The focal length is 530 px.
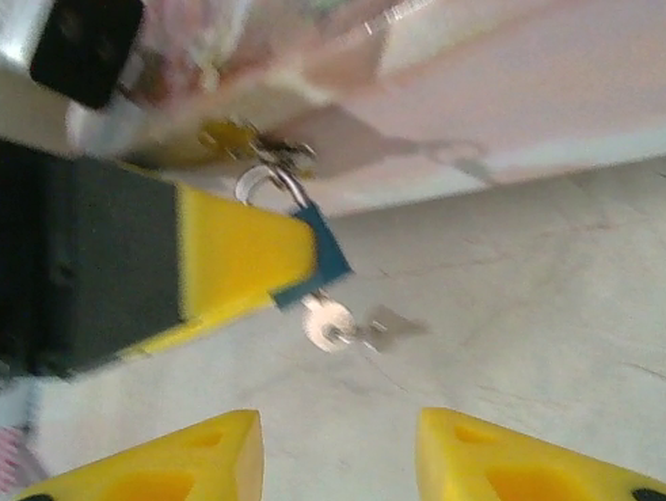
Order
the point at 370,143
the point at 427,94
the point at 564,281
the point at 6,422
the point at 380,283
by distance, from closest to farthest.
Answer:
the point at 427,94 → the point at 370,143 → the point at 564,281 → the point at 380,283 → the point at 6,422

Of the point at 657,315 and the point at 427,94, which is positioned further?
the point at 657,315

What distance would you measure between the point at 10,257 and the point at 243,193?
0.214 ft

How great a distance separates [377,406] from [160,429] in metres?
0.22

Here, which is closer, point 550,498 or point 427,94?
point 550,498

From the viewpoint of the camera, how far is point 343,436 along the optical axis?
258mm

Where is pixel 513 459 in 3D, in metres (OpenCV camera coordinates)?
(0.024, 0.028, 0.073)

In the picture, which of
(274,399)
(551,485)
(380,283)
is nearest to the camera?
(551,485)

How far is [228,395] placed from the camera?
33.3 centimetres

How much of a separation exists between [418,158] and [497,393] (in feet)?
0.34

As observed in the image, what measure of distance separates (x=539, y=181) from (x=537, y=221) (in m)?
0.01

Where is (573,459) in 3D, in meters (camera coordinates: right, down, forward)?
(0.032, 0.028, 0.072)

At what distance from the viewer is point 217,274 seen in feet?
0.45

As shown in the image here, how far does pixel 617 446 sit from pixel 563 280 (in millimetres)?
55

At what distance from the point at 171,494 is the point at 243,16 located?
0.383ft

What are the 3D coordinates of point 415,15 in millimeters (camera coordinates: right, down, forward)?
(15, -44, 97)

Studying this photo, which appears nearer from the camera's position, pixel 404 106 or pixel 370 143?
pixel 404 106

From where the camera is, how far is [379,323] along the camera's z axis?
0.25 meters

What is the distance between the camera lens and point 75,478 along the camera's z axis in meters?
0.07

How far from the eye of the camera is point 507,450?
7.5 cm

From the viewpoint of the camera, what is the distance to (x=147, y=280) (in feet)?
0.44

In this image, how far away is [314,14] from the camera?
11.5 cm

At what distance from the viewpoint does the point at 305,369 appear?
0.923ft
